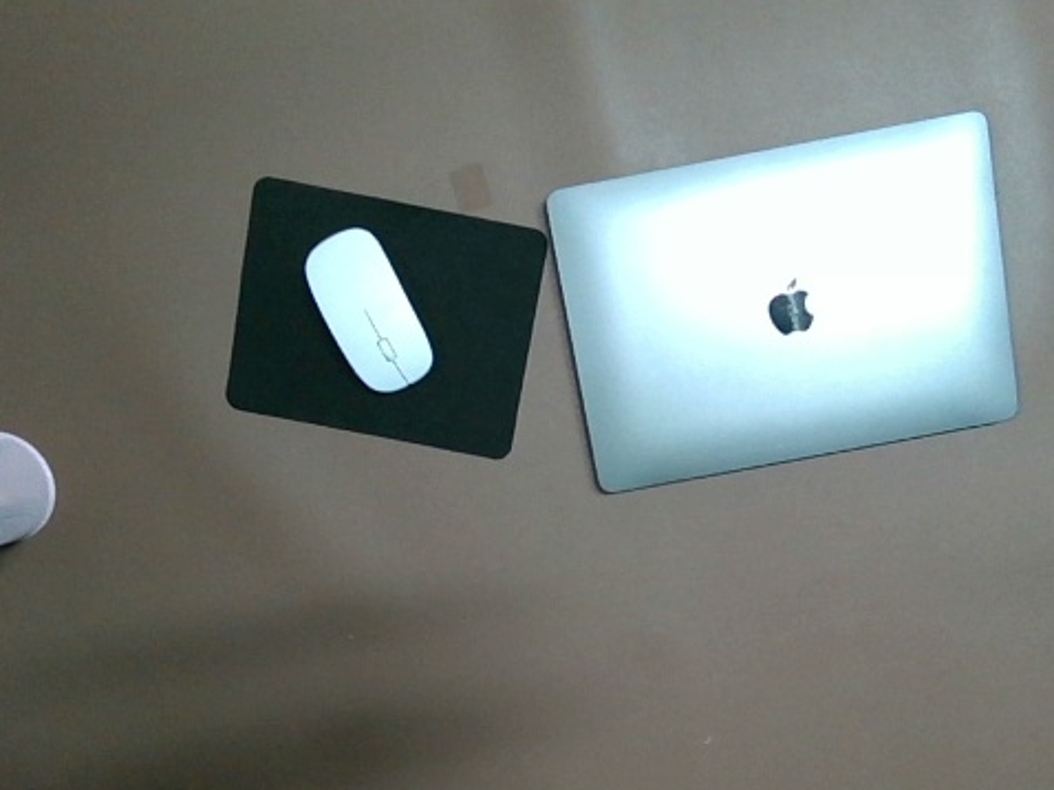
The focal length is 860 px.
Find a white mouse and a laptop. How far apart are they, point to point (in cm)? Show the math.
White mouse: at (369, 343), depth ≈ 58.0 cm
Laptop: at (794, 310), depth ≈ 59.3 cm
Difference across the image ≈ 29.3 cm
Depth difference = 59.3 - 58.0 = 1.3 cm
Total distance = √(difference across the image² + depth difference²) = √(29.3² + 1.3²) = 29.3 cm
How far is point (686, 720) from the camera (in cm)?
64.5
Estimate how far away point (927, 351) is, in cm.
59.7
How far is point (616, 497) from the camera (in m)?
0.618
